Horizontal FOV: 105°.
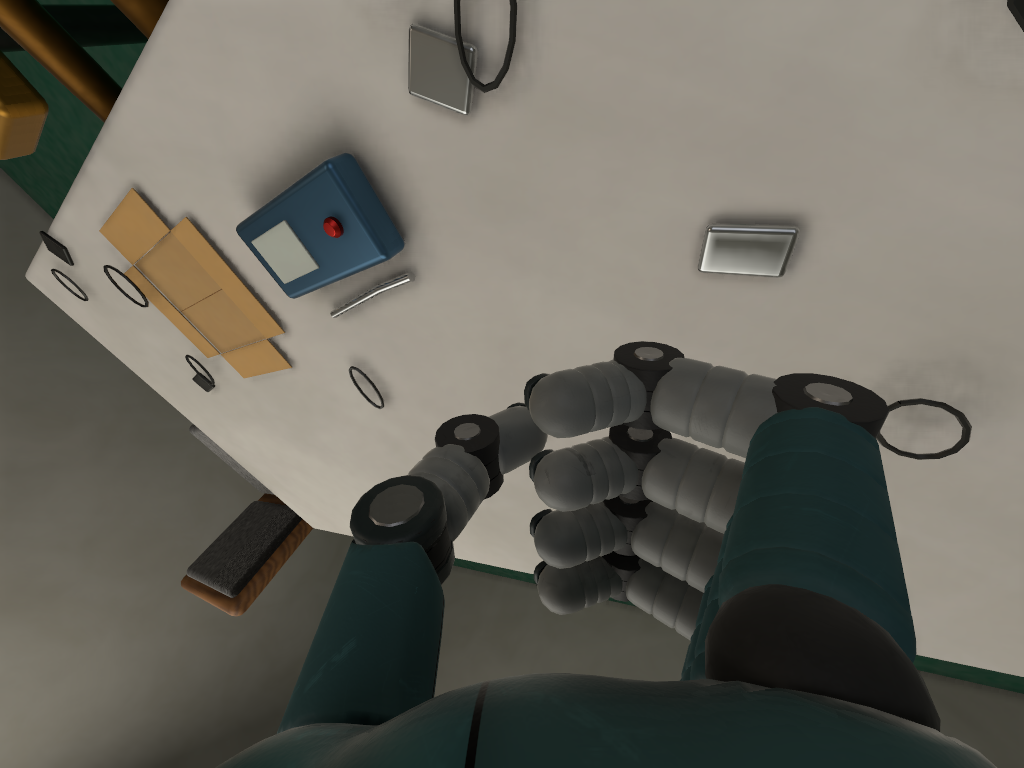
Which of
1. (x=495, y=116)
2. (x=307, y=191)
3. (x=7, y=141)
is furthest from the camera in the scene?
(x=7, y=141)

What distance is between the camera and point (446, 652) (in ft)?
8.87

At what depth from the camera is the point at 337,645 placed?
69 mm

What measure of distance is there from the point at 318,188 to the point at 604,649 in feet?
8.89

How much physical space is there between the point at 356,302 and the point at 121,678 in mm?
3081

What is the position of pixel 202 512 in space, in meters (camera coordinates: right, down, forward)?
(-1.964, 0.816, 2.497)

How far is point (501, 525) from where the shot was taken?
2.328ft

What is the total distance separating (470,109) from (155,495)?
3.03 metres

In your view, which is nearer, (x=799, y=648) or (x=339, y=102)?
(x=799, y=648)

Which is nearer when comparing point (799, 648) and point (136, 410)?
point (799, 648)

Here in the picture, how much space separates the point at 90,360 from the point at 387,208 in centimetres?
282.8

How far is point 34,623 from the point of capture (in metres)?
1.91

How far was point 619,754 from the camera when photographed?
0.03m

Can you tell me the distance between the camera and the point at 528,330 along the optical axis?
392 millimetres

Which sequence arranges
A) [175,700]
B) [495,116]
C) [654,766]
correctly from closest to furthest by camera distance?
[654,766], [495,116], [175,700]

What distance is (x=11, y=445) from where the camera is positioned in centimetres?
190.6

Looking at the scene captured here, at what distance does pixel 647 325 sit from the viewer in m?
0.34

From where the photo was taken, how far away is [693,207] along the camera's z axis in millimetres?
267

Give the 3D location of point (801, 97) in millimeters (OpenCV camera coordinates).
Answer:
(157, -155, 213)

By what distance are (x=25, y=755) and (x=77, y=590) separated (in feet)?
2.33

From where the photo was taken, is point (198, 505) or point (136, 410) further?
point (198, 505)

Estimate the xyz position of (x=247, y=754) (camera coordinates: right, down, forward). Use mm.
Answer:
(-28, 39, 41)

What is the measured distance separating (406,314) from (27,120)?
0.47 meters
